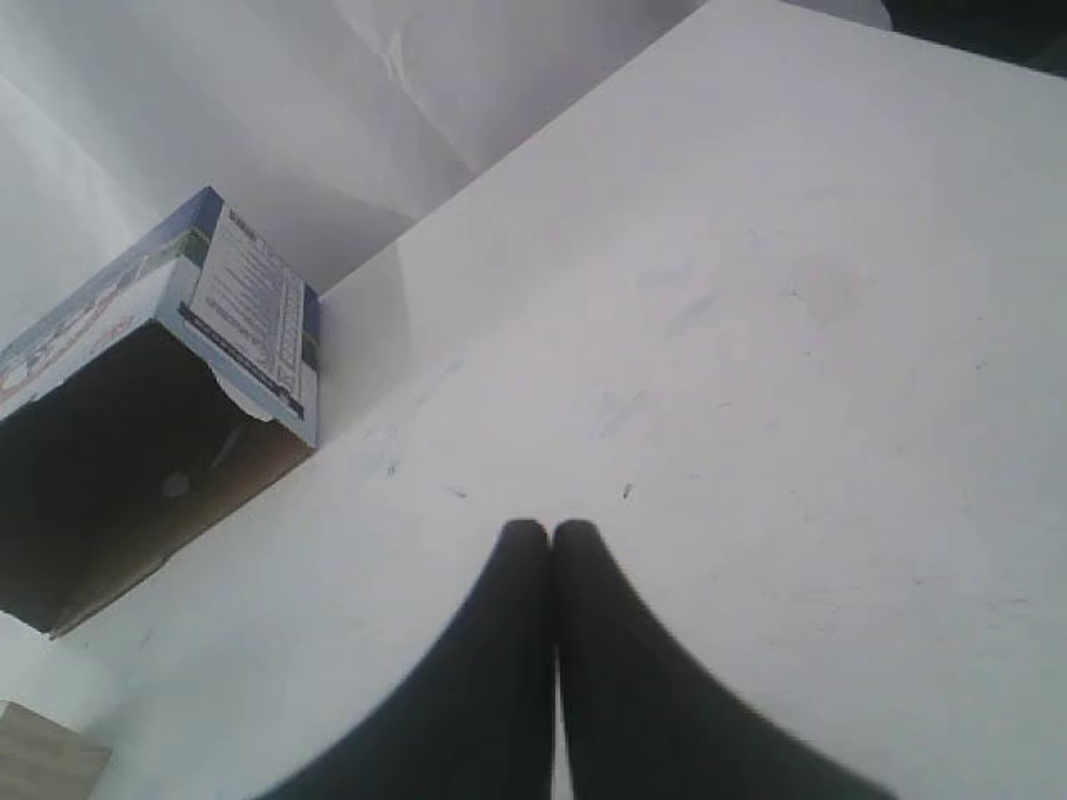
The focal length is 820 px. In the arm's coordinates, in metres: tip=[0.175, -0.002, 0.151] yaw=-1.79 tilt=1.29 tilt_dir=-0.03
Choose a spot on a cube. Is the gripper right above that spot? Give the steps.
Cube: pixel (42, 754)
Going straight down, the gripper lands: below the picture
Gap right in the picture: about -0.361 m
Gap up in the picture: about 0.116 m
Picture right, in the arm's axes = (cos(yaw), sin(yaw)) = (cos(-1.79), sin(-1.79)) = (-0.217, -0.976)
Picture up, in the arm's axes = (-sin(yaw), cos(yaw)) = (0.976, -0.217)
Move = gap right * picture right + gap up * picture up = -0.361 * (-0.217, -0.976) + 0.116 * (0.976, -0.217) = (0.192, 0.327) m
Goal = tip + move = (0.175, -0.002) + (0.192, 0.327) = (0.367, 0.325) m
Distance to move = sqrt(0.192^2 + 0.327^2) = 0.379 m
Lined up (within 0.02 m)? 0.379 >= 0.02, so no
